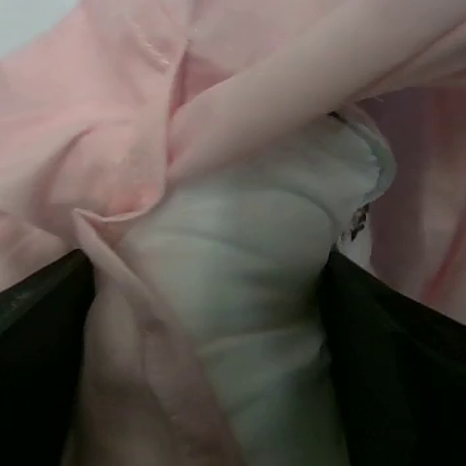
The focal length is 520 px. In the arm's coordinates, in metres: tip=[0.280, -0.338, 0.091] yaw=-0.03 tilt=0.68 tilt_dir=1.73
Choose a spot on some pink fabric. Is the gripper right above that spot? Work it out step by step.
Pink fabric: at (278, 32)
Going straight down, the gripper lands at: (204, 261)
Gap right in the image: about 0.022 m
Gap up in the image: about 0.061 m
Image right, in the arm's axes = (cos(yaw), sin(yaw)) = (cos(-0.03), sin(-0.03)) = (1.000, -0.030)
Image up, in the arm's axes = (-sin(yaw), cos(yaw)) = (0.030, 1.000)
Move = gap right * image right + gap up * image up = 0.022 * (1.000, -0.030) + 0.061 * (0.030, 1.000) = (0.024, 0.060) m
New position = tip + move = (0.280, -0.338) + (0.024, 0.060) = (0.304, -0.278) m
Distance to move = sqrt(0.024^2 + 0.060^2) = 0.065 m
Lined up (within 0.02 m)? 0.065 >= 0.02, so no
